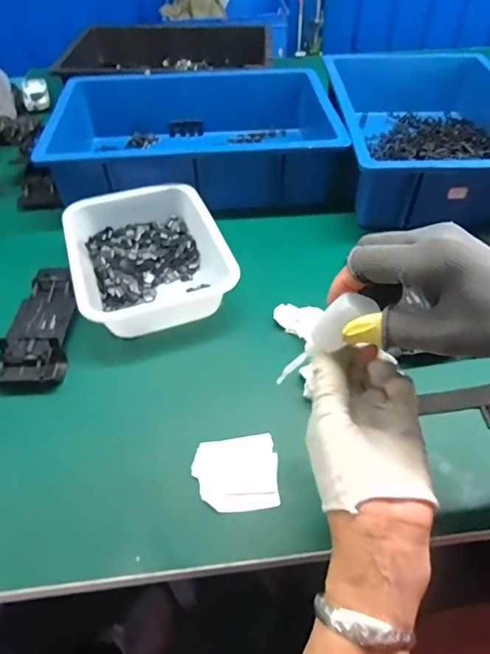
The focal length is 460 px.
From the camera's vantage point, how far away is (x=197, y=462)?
0.437m

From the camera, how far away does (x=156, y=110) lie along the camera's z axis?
34.30 inches

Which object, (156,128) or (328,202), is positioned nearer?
(328,202)

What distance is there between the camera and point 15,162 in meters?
0.796

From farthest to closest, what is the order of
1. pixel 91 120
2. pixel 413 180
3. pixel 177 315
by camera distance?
pixel 91 120
pixel 413 180
pixel 177 315

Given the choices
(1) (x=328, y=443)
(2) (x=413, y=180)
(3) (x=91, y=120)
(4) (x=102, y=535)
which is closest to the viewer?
(1) (x=328, y=443)

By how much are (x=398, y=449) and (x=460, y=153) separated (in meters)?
0.622

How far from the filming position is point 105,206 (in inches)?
25.78

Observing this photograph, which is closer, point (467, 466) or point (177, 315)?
point (467, 466)

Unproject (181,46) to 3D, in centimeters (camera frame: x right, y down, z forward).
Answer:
(-15.1, -67.4, 110.1)

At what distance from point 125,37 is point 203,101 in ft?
1.393

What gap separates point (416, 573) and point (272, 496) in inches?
6.04

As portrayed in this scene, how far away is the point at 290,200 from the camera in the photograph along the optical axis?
2.309 feet

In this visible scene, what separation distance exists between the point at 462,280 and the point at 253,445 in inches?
10.10

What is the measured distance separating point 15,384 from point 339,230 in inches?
19.15

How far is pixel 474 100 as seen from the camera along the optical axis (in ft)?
3.060

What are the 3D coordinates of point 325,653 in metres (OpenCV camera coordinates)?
(0.050, 0.203, 0.286)

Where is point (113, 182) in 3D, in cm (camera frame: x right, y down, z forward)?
(-19.0, -20.8, 66.3)

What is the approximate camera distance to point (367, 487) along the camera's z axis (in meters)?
0.294

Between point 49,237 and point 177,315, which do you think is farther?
point 49,237

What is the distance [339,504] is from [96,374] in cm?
33.4

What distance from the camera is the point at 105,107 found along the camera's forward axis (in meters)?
0.854

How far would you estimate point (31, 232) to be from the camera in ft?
2.236
